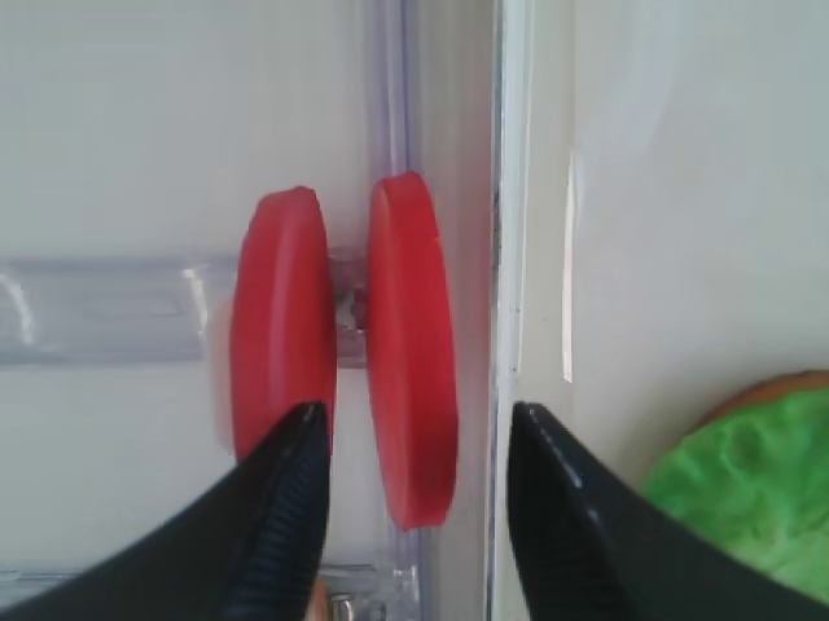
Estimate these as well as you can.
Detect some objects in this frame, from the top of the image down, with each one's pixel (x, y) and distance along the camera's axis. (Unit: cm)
- clear plastic container: [143, 140], 18.2 cm
- red oval object: [284, 343], 11.4 cm
- red oval object: [411, 353], 11.5 cm

